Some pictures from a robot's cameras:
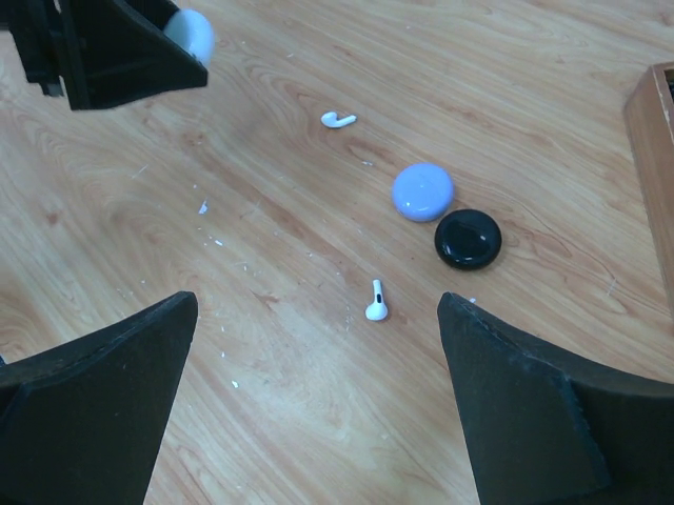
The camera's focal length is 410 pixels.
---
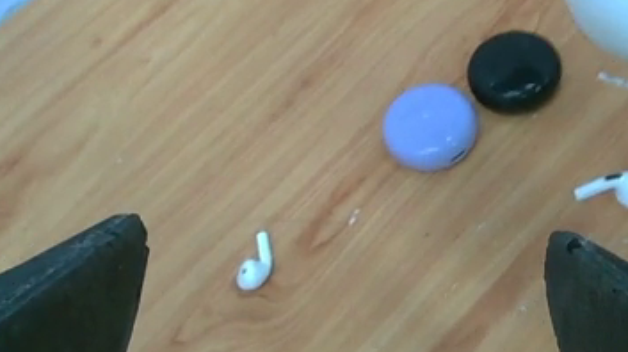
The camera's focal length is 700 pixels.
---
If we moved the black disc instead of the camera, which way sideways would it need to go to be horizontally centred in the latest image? left
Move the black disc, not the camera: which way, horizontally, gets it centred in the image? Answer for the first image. left
